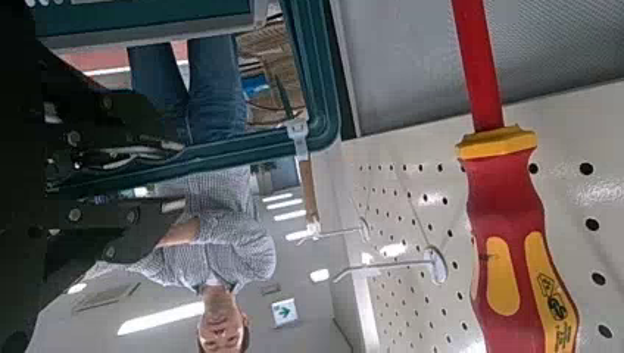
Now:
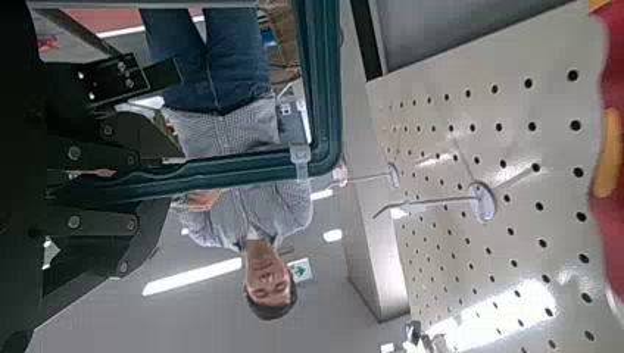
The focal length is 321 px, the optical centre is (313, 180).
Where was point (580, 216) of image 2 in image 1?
hidden
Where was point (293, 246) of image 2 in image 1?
[279, 285]
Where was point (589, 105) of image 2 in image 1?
hidden
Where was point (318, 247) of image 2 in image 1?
[306, 287]
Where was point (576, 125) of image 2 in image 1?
hidden
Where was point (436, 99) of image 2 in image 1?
[396, 167]
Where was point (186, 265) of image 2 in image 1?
[166, 303]
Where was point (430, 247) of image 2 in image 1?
[397, 302]
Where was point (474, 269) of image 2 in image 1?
[434, 328]
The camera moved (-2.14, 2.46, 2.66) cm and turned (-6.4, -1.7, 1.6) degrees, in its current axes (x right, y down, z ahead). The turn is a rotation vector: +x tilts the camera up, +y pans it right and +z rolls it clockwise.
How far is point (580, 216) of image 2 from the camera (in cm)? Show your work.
In image 1: hidden, so can't triangulate
Depth by eye ≈ 20.0 cm
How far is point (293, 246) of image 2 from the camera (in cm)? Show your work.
In image 1: (279, 285)
Lens distortion: small
With the camera's turn undone = (279, 285) rotated by (6.4, 1.7, -1.6) degrees = (292, 247)
Disparity in x = 292 - 293 = -1 px, too small to triangulate
Depth by eye ≈ 355.3 cm
